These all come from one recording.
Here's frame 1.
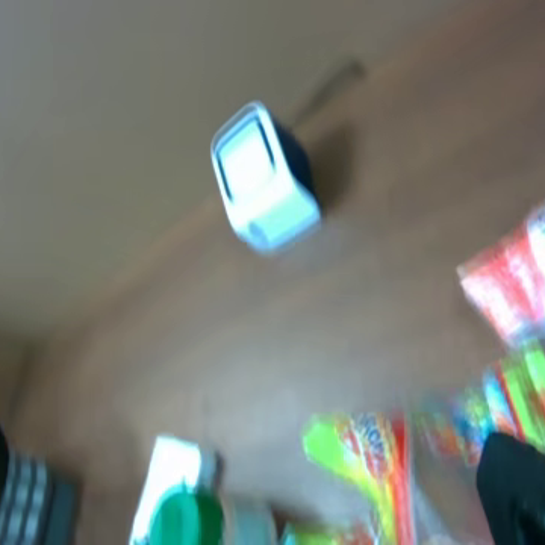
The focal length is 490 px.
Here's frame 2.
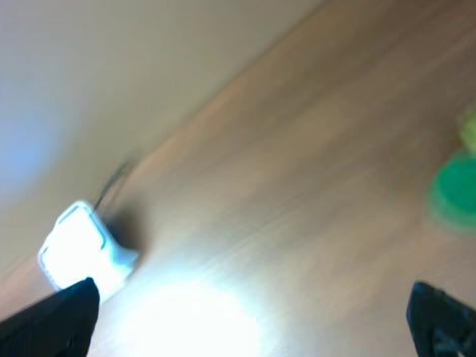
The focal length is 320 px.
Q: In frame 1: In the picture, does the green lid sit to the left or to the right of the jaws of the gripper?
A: Left.
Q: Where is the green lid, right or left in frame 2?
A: Right.
